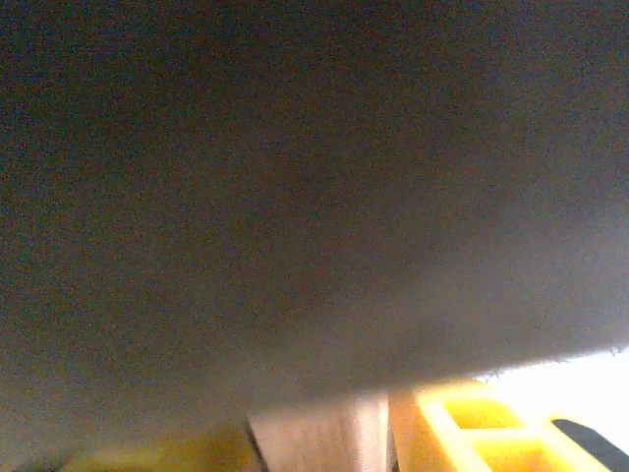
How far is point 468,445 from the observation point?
0.058 meters

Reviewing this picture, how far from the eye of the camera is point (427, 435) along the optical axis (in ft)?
0.214

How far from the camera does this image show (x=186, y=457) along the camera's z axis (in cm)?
5.7

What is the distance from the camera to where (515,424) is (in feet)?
0.211

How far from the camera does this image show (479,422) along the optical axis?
72 mm

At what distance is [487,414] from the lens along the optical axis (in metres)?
0.071

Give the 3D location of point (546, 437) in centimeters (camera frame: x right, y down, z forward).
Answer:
(3.6, 3.1, 5.9)

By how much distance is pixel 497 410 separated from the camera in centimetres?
7.0

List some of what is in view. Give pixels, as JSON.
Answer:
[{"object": "pale cardboard strip", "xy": [319, 433]}]

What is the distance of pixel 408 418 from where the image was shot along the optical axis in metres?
0.076

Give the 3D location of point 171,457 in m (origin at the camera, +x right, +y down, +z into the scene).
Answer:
(-0.022, 0.034, 0.058)
